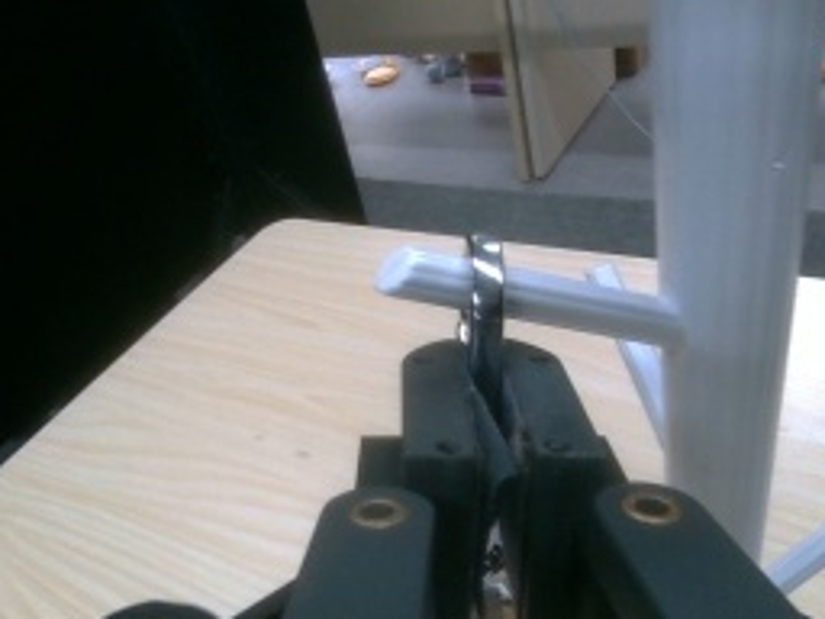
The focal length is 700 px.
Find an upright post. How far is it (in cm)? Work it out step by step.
Location: (733, 207)
Edges: (657, 251), (798, 263)
Span in the image = sqrt((798 - 657)**2 + (263 - 251)**2) = 142 px
True span ~ 2.0 cm
Distance from the camera = focal length * true span / span in the image = 700 * 2.0 / 142 = 9.9 cm
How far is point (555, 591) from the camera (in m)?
0.077
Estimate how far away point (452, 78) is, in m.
2.456
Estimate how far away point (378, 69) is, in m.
2.550
